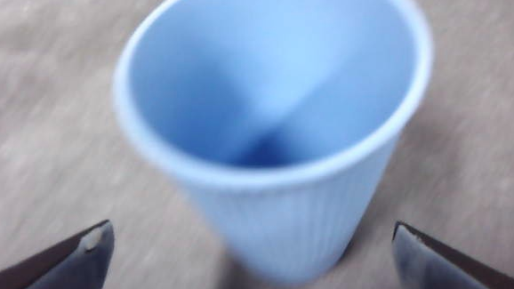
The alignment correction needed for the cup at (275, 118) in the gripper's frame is 0.8 centimetres right and 2.6 centimetres up.
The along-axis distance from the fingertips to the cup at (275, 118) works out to 4.3 centimetres.
